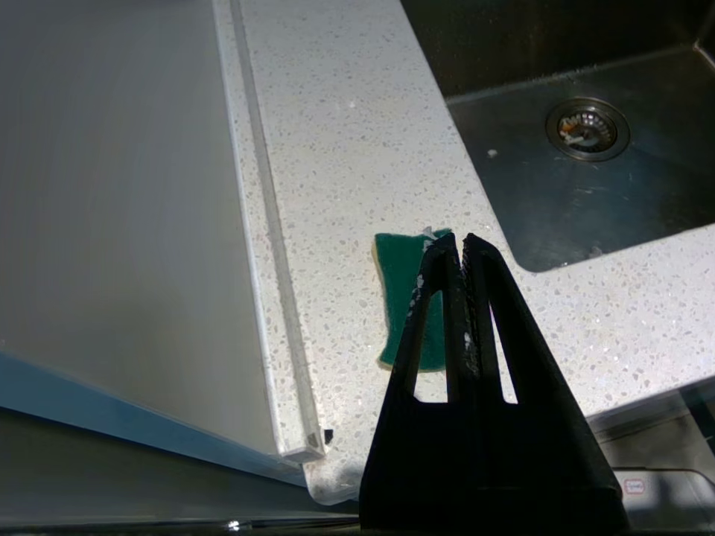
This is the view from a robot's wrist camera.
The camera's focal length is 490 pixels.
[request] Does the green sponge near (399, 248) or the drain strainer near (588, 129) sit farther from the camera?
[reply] drain strainer
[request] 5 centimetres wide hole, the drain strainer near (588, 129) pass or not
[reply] No
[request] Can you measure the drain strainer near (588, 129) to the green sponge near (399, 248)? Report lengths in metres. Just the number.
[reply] 0.47
